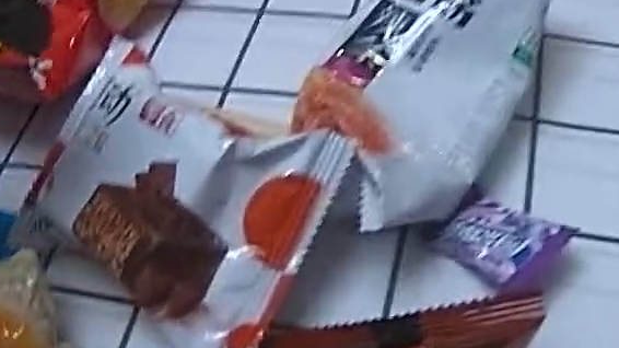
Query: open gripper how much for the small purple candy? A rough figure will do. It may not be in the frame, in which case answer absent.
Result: 1 inch
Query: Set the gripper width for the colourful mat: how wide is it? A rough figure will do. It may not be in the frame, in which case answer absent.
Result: absent
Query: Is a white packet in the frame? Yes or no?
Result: yes
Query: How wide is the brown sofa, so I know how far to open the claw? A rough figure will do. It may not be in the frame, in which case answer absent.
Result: absent
